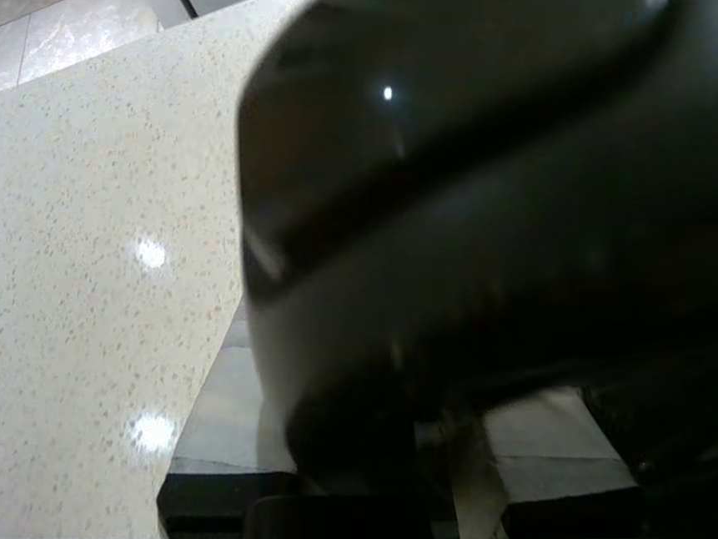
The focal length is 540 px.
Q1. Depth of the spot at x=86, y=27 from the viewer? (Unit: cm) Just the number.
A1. 211.6

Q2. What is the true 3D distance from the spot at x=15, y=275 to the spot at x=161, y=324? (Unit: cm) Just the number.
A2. 14.0

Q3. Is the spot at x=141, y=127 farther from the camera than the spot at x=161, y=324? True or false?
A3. true

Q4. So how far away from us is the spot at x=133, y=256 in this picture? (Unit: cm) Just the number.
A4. 35.2

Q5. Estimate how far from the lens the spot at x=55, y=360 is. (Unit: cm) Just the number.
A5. 33.2

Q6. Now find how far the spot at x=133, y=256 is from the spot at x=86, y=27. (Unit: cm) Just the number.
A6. 224.1

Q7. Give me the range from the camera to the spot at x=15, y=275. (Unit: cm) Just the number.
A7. 37.2

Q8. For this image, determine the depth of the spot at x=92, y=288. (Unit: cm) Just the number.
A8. 34.9

